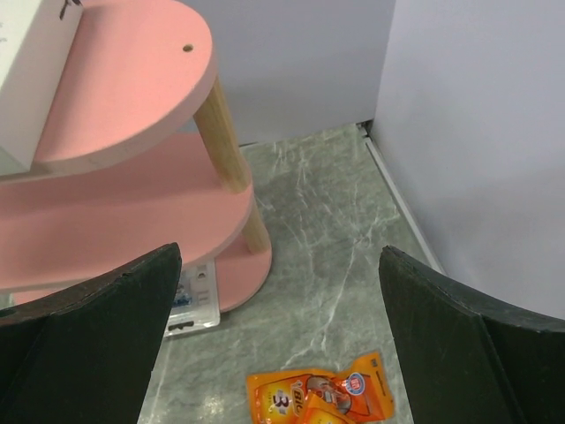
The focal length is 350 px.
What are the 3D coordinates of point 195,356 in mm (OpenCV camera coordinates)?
(-130, 203, 479)

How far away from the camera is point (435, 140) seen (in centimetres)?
49.6

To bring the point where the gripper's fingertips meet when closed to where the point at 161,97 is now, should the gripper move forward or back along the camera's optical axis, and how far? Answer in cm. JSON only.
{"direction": "forward", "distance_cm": 6.9}

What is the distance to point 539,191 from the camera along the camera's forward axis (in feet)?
1.112

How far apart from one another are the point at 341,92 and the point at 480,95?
276 mm

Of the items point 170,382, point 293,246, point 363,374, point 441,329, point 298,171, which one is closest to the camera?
point 441,329

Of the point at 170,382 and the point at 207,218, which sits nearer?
the point at 207,218

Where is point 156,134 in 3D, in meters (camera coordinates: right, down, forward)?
(-0.082, -0.046, 0.213)

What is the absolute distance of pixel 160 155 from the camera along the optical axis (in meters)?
0.413

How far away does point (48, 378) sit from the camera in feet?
0.231

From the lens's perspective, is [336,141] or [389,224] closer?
[389,224]

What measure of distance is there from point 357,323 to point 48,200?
0.420 m

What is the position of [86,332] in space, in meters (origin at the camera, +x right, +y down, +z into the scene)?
(-0.049, 0.030, 0.083)

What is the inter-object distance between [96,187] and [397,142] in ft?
1.564

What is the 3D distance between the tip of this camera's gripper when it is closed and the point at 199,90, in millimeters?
135

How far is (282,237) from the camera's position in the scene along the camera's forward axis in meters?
0.565

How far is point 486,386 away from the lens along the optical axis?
67mm

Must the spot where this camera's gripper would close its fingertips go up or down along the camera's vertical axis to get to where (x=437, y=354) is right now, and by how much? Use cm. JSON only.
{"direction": "down", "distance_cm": 1.9}

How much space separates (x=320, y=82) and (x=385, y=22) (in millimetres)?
132

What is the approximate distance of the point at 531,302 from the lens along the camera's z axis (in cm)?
39.2

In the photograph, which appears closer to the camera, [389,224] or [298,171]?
[389,224]

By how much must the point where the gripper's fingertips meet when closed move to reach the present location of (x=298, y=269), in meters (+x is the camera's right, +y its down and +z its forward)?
(0.020, 0.073, 0.385)

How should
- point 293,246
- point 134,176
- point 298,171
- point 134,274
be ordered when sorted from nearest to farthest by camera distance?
1. point 134,274
2. point 134,176
3. point 293,246
4. point 298,171

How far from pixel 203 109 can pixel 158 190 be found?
0.147 meters

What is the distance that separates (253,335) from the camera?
48.9 cm

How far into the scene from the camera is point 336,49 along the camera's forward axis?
1.776 ft

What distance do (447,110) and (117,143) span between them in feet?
1.327
